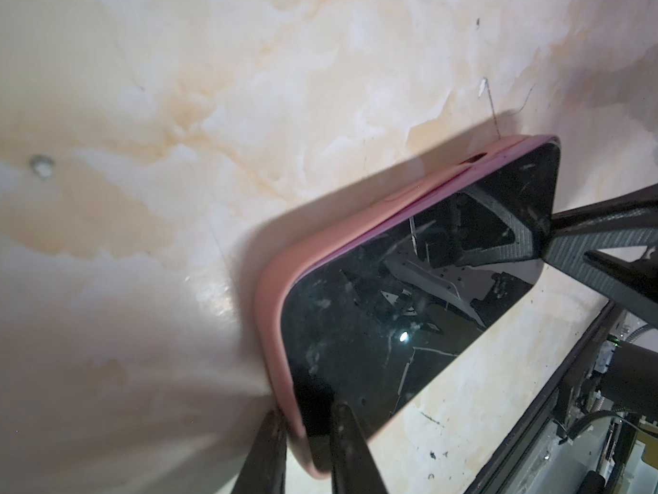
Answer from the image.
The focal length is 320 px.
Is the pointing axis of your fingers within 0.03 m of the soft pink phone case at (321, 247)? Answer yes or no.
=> no
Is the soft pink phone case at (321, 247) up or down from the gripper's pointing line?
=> up
